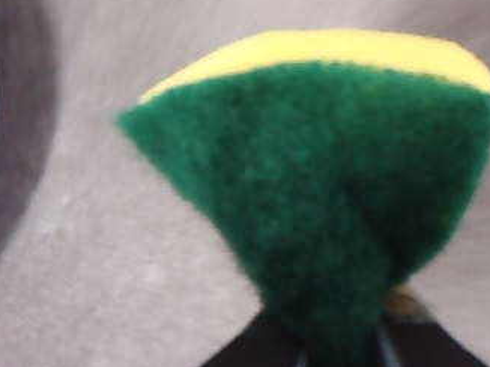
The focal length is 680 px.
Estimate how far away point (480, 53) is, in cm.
23.6
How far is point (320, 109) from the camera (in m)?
0.097
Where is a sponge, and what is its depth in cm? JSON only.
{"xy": [331, 149], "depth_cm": 9.7}
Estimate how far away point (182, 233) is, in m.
0.227
